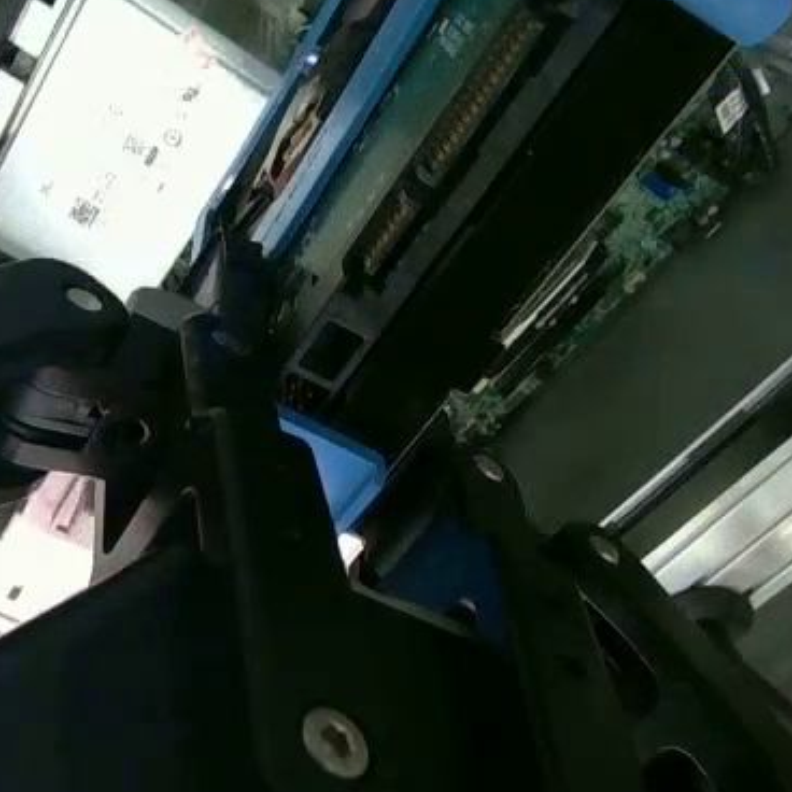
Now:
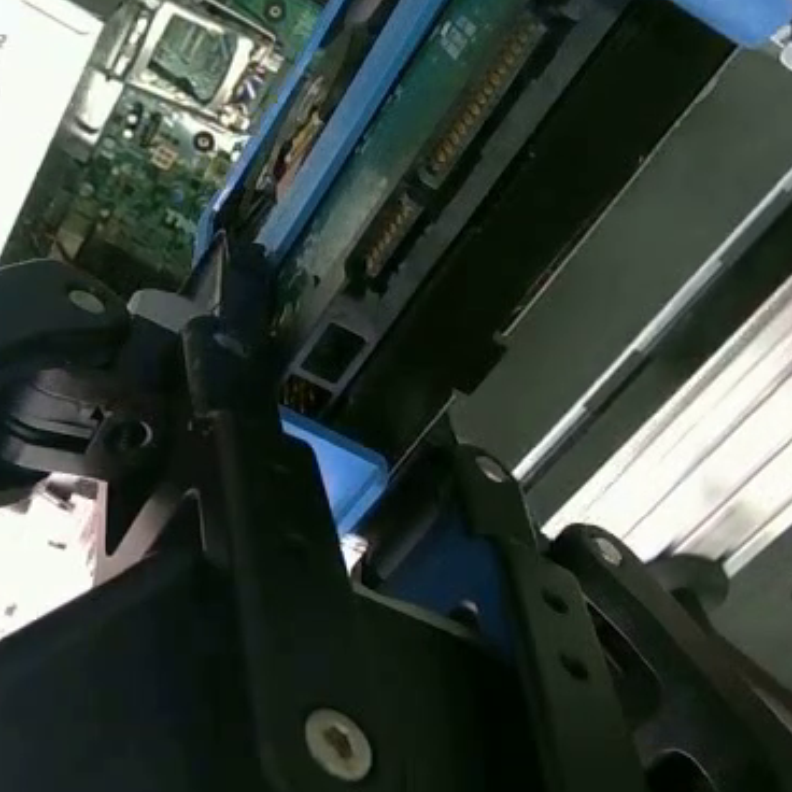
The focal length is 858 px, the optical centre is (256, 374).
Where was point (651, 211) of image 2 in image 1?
[744, 276]
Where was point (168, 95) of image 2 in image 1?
hidden
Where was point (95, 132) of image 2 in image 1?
hidden
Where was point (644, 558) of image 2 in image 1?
[674, 589]
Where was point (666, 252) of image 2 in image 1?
[767, 319]
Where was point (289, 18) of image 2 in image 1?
hidden
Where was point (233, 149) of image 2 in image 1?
hidden
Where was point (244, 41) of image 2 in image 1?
hidden
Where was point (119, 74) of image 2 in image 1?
hidden
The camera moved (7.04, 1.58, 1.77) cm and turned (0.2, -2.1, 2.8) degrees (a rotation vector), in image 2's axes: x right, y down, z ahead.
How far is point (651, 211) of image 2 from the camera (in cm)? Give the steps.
Match in image 1: (744, 276)
Lens distortion: small
Corrected for the turn = (744, 276) rotated by (-0.2, 2.1, -2.8) degrees = (781, 252)
Shift in x = 781 - 651 = 130 px
Pixels from centre = 781 - 256 = 525 px
Depth = (focal length * move right - pixels from centre * move ahead) / shift = (858 * 7.04 - 525 * 1.77) / 130 = (6040.32 - 929.25) / 130 = 5111.07 / 130 = 39.3 cm
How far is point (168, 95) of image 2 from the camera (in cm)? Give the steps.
Match in image 1: hidden, so can't triangulate
Estimated depth ≈ 43.2 cm
